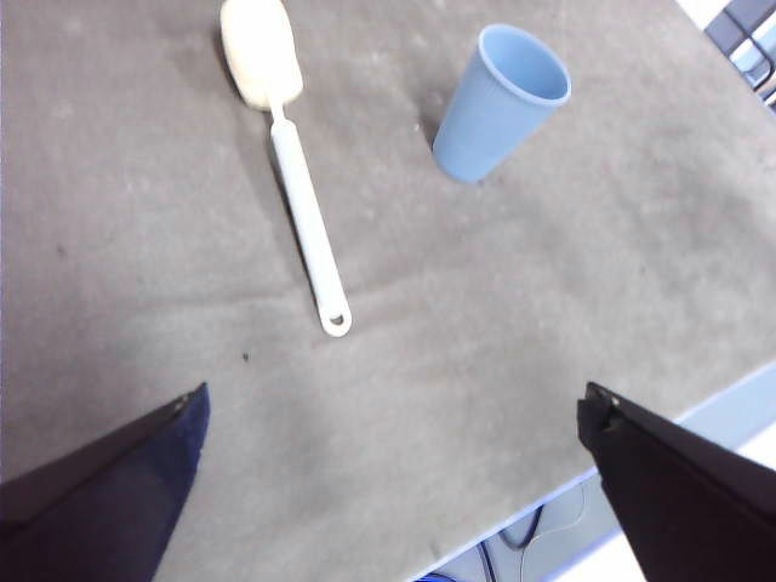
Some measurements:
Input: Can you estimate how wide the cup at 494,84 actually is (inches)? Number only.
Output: 2.8
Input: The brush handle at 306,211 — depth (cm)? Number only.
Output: 38.1
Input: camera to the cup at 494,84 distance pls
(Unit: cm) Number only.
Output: 39.7
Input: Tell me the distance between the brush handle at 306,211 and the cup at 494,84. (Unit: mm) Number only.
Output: 163
